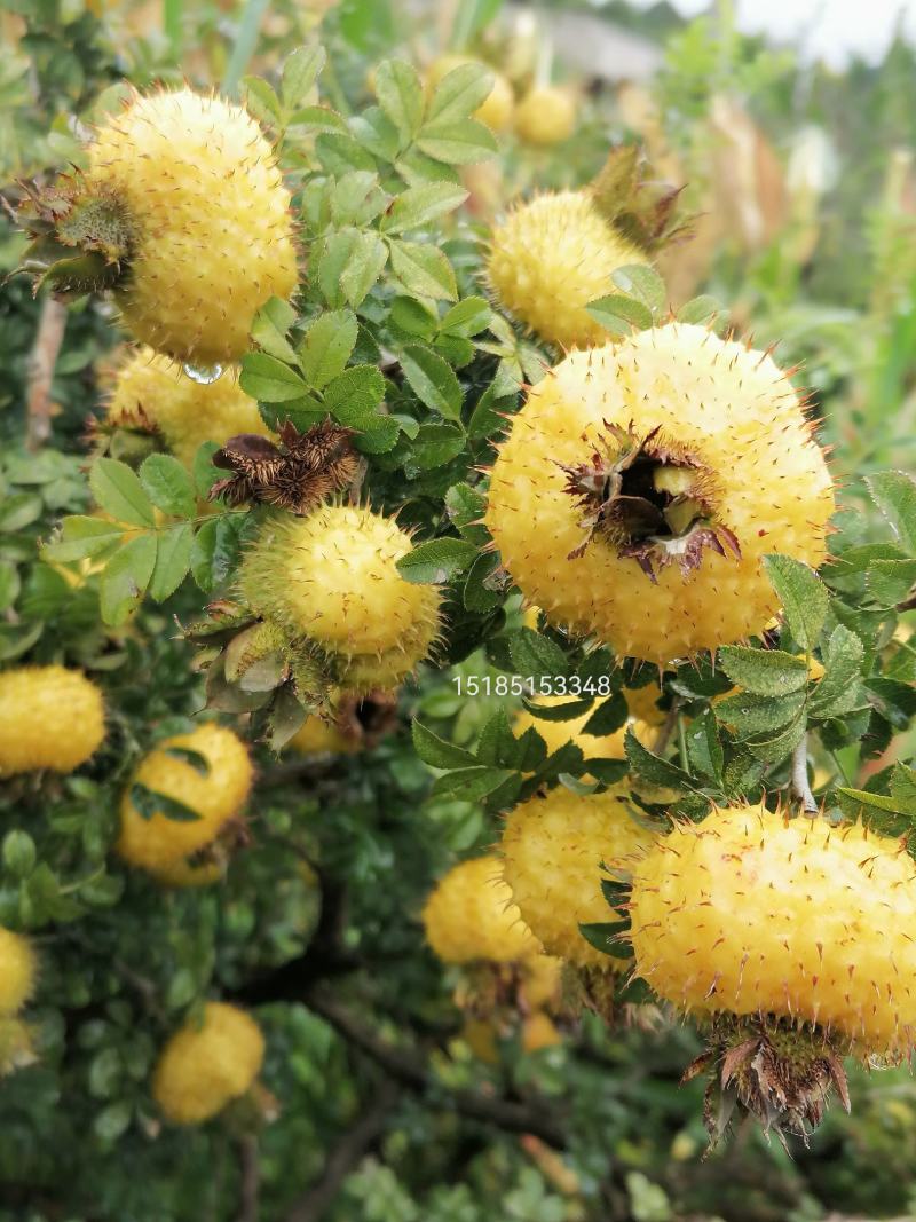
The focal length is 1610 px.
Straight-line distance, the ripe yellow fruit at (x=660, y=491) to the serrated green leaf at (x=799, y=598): twenty-four millimetres.
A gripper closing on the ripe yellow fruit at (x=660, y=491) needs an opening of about thirty-eight millimetres.
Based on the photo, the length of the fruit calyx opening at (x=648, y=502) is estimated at twenty-two millimetres.
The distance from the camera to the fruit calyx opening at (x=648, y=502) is one hundred seventy-four millimetres.
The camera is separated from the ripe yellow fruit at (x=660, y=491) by one hundred seventy-five millimetres.
